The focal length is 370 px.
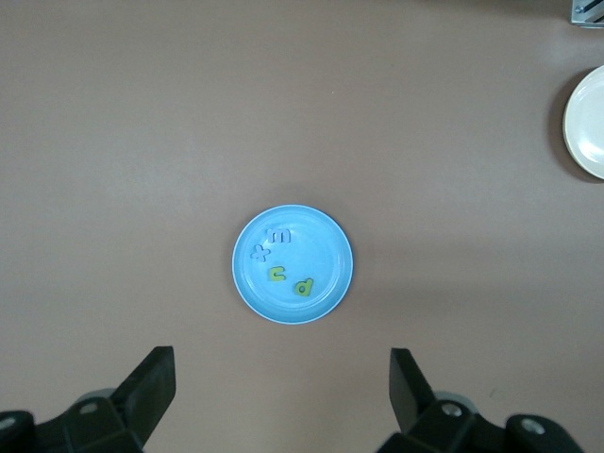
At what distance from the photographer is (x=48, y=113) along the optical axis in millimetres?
604

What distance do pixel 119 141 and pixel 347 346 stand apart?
20.67 inches

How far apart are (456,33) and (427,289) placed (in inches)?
17.32

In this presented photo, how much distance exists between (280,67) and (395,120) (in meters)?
0.213

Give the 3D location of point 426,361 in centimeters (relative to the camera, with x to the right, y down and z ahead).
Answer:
(21.5, 23.3, 64.6)

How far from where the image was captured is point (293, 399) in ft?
2.117

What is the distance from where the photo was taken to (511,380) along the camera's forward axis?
653mm

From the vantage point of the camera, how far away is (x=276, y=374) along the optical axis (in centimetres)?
64.1

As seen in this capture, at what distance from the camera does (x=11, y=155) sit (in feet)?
1.988

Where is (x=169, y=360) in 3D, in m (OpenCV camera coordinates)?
(-0.054, 0.052, 0.146)

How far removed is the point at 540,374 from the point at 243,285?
55.6 cm

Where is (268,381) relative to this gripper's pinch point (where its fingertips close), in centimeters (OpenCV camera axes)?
(-5.4, 20.4, 47.8)

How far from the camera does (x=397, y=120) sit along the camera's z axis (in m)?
0.621

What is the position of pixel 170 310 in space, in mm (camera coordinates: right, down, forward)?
(-232, 139, 630)

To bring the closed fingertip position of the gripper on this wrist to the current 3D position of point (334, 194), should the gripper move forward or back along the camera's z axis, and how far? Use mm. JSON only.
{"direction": "forward", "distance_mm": 461}

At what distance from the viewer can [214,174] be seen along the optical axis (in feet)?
2.025

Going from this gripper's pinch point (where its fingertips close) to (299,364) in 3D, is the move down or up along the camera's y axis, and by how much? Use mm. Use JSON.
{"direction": "down", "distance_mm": 174}

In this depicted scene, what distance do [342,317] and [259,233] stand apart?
0.673 feet

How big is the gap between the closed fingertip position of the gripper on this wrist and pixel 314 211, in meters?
0.450

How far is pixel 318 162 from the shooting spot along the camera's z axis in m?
0.621

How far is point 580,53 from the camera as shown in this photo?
24.53 inches

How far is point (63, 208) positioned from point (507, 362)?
82.0 centimetres
